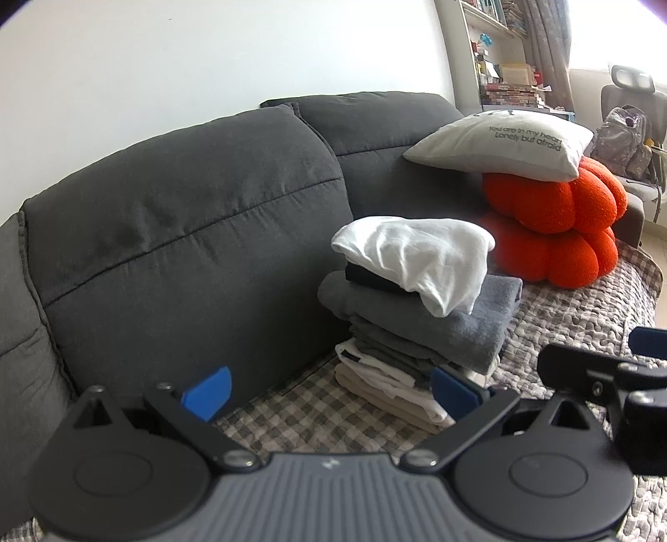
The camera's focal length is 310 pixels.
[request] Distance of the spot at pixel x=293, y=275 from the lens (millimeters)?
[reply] About 479mm.
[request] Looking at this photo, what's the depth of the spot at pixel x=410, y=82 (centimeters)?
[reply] About 91.7cm.
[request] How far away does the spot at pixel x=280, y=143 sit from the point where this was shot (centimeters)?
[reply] About 50.8cm.
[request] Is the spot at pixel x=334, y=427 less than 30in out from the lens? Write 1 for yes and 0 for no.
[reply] 1
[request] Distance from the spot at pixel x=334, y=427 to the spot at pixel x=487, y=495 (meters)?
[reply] About 0.381m.
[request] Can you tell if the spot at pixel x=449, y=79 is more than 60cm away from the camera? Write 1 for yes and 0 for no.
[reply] 1
